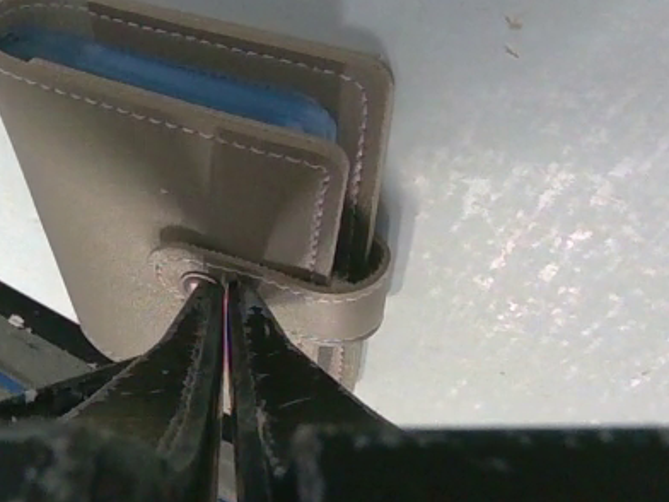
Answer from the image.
1. whats closer to the camera point x=396, y=38 or point x=454, y=393
point x=396, y=38
2. what is distance of point x=652, y=236 to the camera
Use m.
about 0.124 metres
3. What depth would a depth sensor at the camera report for point x=149, y=210 (m)?
about 0.141 metres
4. What's the depth to point x=468, y=28 (m)?
about 0.108 metres
5. Estimate how far from the lens point x=582, y=197 is. Use m.
about 0.124 metres
6. If I'm looking through this camera, how far away is point x=9, y=217 (m)?
about 0.203 metres
7. If you measured straight from point x=9, y=217 to point x=468, y=28 with a ruler, what would you get (m)?
about 0.150 metres
8. Say how far point x=454, y=393 is from point x=396, y=38. Use m.
about 0.094 metres
